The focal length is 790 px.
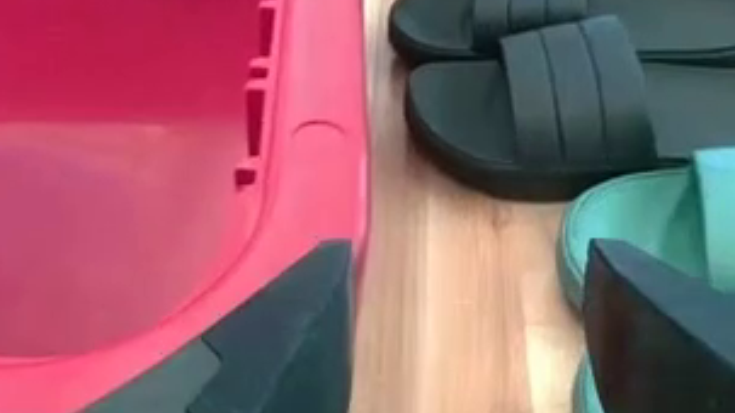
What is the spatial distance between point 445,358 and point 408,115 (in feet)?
0.478

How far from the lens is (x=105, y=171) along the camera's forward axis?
0.416 metres

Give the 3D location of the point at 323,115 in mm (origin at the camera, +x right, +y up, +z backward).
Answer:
(-8, 17, -147)

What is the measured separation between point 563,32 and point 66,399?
37.1 centimetres

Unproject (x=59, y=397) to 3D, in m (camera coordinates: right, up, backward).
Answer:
(-0.039, -0.024, -0.104)

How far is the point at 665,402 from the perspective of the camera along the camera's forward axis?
8.0 centimetres

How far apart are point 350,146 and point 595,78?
0.933 feet

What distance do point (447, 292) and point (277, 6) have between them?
0.709ft

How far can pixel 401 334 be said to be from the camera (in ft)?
1.155

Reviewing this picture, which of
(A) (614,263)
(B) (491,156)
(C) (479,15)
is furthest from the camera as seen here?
(C) (479,15)

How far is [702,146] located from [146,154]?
292mm

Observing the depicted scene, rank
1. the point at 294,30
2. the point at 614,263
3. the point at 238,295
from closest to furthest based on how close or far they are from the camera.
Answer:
the point at 614,263 < the point at 238,295 < the point at 294,30

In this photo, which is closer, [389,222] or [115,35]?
[389,222]

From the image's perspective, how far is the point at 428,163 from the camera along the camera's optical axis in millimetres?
431

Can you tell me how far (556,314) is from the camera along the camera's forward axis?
358mm

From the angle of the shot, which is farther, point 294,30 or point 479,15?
point 479,15

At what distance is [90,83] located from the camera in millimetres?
466

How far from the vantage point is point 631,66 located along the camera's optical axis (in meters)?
0.391

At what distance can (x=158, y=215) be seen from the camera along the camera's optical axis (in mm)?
393

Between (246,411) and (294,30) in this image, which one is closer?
(246,411)

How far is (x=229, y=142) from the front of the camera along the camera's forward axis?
430 mm

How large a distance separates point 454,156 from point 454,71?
0.068 m

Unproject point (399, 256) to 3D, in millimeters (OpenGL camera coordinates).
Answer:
(16, -23, -384)
